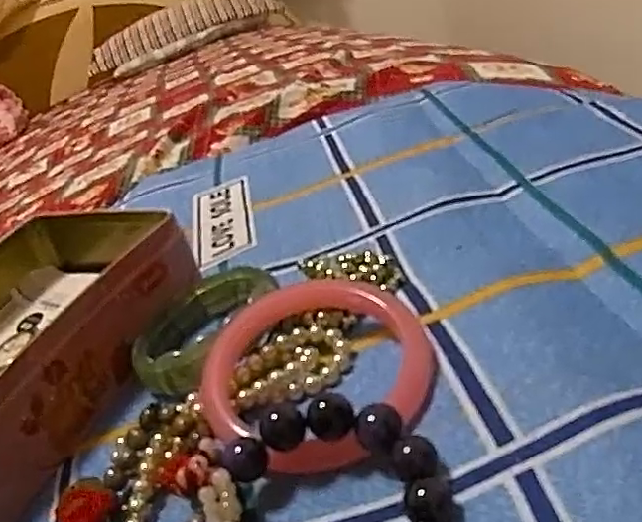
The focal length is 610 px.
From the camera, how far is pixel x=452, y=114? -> 387 millimetres
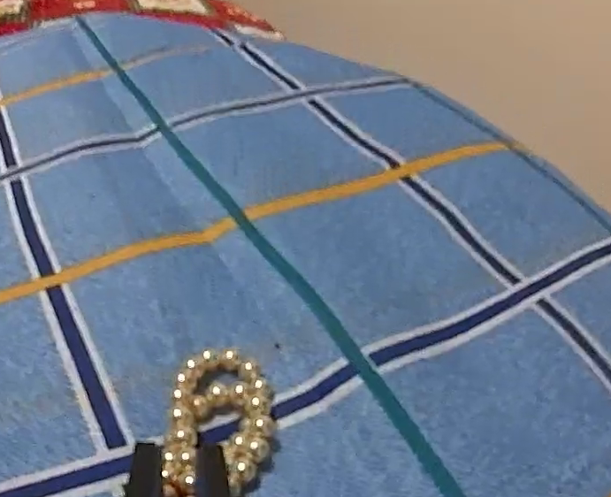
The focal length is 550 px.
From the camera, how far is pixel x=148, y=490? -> 91 millimetres
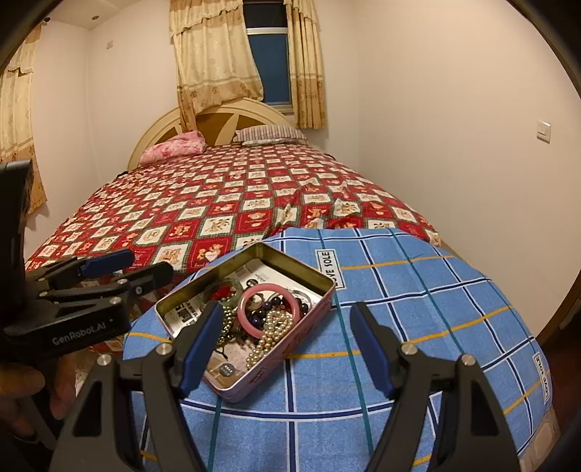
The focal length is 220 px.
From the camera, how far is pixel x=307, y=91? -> 1809 millimetres
